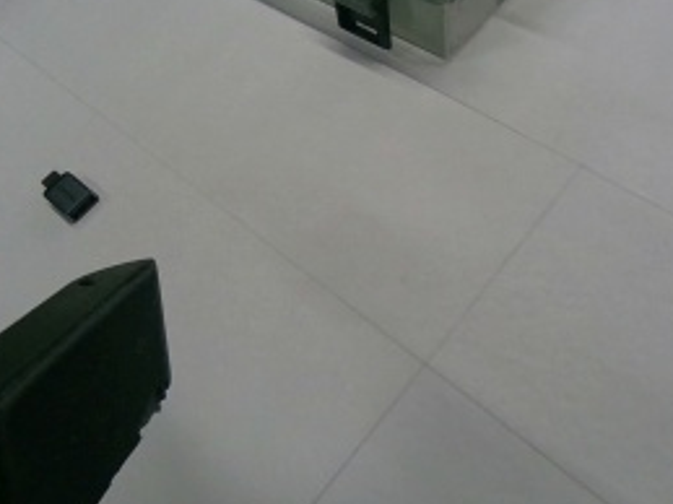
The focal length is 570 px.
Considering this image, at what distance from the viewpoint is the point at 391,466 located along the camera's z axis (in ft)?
0.566

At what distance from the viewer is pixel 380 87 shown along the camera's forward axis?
0.778ft

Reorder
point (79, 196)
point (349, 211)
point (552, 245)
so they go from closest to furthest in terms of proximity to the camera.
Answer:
point (552, 245), point (349, 211), point (79, 196)

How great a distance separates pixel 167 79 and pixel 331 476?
0.192 metres

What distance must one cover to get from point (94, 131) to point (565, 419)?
22.9 centimetres

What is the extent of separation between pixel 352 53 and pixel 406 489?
0.586 feet

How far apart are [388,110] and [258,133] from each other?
56mm

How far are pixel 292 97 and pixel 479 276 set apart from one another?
11.5 centimetres

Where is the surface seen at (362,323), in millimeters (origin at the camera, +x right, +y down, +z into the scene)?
(9, 25, 195)

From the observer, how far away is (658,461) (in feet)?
0.507

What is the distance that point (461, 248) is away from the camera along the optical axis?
19.7 centimetres

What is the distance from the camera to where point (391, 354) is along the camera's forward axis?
0.187 meters

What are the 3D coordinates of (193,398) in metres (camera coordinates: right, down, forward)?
(-0.048, 0.050, 0.198)

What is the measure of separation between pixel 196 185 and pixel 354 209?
6.9 centimetres

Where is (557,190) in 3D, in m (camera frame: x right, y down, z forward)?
(0.080, -0.022, 0.198)

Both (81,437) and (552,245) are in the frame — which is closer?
(81,437)

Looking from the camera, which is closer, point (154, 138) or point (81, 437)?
point (81, 437)

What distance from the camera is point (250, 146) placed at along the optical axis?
9.42 inches

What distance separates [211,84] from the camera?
26.0 centimetres

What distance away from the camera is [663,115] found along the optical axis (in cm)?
20.0

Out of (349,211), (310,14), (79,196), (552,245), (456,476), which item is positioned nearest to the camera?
(456,476)

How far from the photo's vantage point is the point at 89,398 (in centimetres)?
7.1

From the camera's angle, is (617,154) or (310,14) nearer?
(617,154)
